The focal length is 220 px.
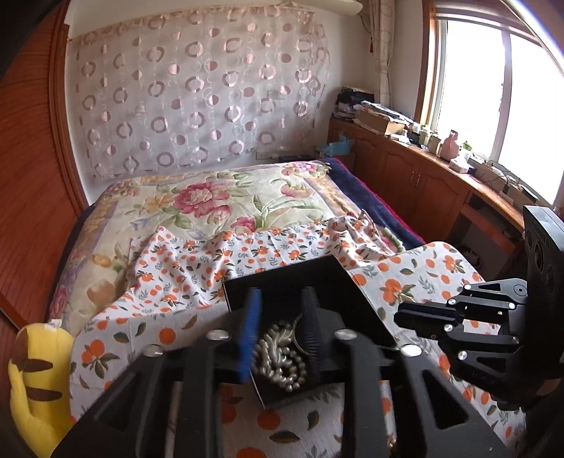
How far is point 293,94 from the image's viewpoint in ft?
5.344

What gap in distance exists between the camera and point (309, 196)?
3.278 feet

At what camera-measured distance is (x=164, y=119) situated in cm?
139.3

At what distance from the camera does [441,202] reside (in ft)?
3.515

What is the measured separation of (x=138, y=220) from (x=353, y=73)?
88.58 inches

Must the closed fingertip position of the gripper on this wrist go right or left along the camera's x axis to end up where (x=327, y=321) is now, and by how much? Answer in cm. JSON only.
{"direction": "right", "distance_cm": 2.0}

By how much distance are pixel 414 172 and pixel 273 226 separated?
1099mm

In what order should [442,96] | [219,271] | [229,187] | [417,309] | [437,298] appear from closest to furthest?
[417,309] < [437,298] < [219,271] < [229,187] < [442,96]

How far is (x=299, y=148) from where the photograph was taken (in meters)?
1.980

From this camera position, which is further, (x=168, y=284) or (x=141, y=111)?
(x=141, y=111)

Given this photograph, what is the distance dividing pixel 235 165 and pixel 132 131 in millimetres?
1027

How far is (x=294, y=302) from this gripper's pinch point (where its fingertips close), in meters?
0.119

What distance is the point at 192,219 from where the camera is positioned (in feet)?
2.719

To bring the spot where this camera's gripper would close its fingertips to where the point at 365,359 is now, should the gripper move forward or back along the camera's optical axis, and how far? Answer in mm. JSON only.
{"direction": "back", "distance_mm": 67}

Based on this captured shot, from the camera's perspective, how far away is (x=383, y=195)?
5.086 ft

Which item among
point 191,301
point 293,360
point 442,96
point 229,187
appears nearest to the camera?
point 293,360

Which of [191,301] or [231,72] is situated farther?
[231,72]

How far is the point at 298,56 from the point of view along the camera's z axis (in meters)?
1.392

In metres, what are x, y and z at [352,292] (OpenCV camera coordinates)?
(0.073, 0.054, 0.212)

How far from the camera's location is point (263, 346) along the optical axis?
0.190 m

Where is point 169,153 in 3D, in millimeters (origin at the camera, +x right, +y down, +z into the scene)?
(-974, -747, 1598)

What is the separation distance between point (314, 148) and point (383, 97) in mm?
874

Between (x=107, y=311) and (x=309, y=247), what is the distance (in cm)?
60.4

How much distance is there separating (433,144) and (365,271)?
1.593m

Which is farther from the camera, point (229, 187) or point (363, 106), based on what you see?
point (363, 106)

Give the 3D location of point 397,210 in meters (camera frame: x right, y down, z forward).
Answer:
(0.866, -0.222, 1.448)

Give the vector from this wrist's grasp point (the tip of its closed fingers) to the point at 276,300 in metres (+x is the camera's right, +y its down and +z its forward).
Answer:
(-0.006, 0.033, 0.103)
